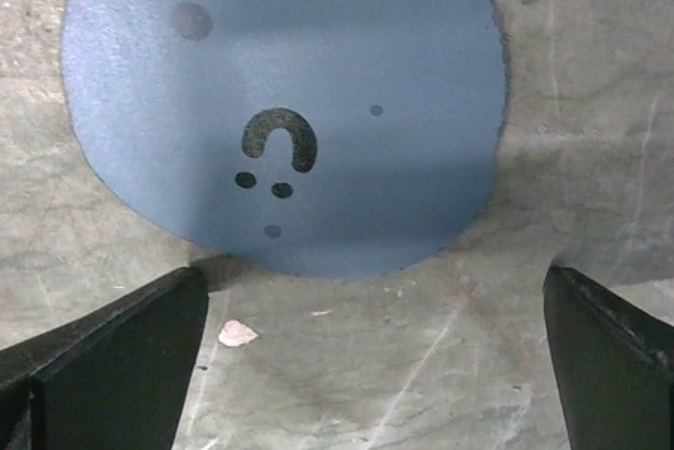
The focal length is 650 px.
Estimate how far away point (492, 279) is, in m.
0.152
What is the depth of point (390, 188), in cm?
13.6
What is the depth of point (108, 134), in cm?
12.8
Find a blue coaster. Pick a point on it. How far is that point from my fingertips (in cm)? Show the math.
Where the fingertips would meet: at (373, 278), depth: about 14.9 cm
Blue coaster: at (282, 63), depth: about 11.9 cm
Forward = object depth - fingertip depth = 11.9 - 14.9 = -3.0 cm
Right of the fingertips: about -1.6 cm
Down from the fingertips: about -4.3 cm
Distance = sqrt(forward^2 + right^2 + down^2) = sqrt((-3.0)^2 + (-1.6)^2 + (-4.3)^2) = 5.5 cm
